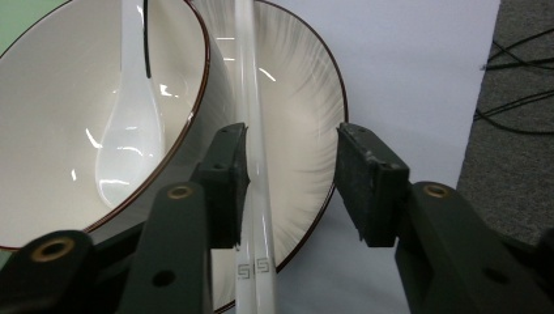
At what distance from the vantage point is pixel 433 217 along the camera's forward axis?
0.063 meters

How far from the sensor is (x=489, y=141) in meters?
0.768

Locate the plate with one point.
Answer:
[307,131]

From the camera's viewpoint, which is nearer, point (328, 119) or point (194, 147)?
point (194, 147)

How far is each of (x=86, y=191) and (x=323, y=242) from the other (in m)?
0.120

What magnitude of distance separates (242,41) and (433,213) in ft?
0.458

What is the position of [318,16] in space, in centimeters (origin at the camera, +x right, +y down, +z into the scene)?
(2.8, -9.3, 18.7)

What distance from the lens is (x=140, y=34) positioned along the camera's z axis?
0.122 meters

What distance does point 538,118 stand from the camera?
0.758 m

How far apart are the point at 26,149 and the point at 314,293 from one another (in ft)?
0.486

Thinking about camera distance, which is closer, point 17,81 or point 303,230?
point 303,230

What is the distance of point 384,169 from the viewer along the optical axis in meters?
0.073

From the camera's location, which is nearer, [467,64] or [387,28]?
[467,64]

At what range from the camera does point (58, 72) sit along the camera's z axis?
0.140m

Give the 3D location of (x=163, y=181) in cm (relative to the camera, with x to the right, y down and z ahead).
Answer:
(-3.5, 0.8, 8.8)

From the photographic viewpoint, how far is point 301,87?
15.6cm

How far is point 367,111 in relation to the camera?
15.4 cm

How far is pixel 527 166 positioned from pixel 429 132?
811mm
